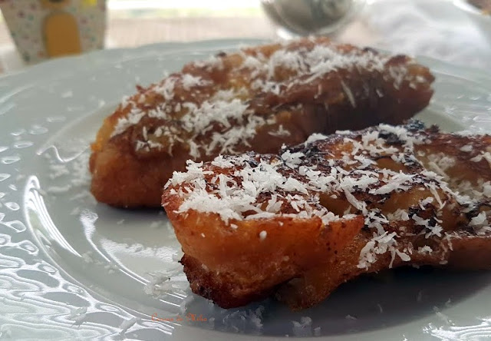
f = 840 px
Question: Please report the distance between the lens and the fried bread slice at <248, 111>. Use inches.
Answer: 10.4 inches

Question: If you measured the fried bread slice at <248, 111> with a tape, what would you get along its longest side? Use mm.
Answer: 110 millimetres

